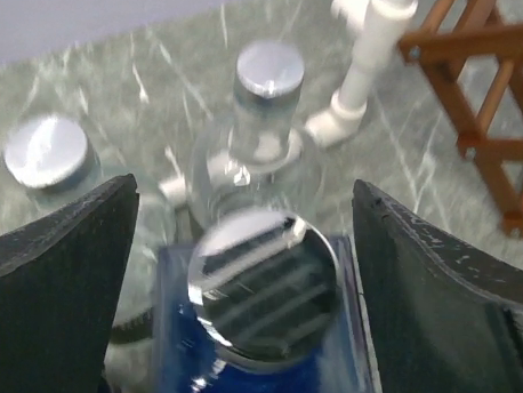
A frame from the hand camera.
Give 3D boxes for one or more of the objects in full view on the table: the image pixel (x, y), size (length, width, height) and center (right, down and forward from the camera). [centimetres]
1. clear glass bottle: [254, 155], [8.8, 5.0, 23.7], [-0.4, -0.7, 33.2] cm

